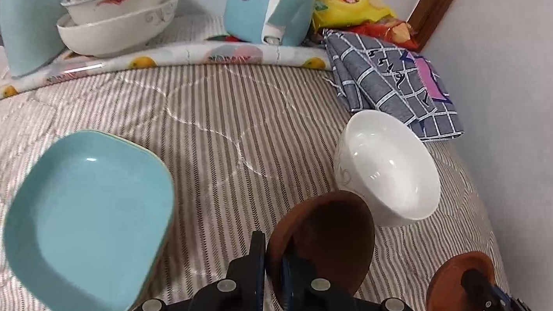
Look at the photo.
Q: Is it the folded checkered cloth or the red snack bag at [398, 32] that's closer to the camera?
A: folded checkered cloth
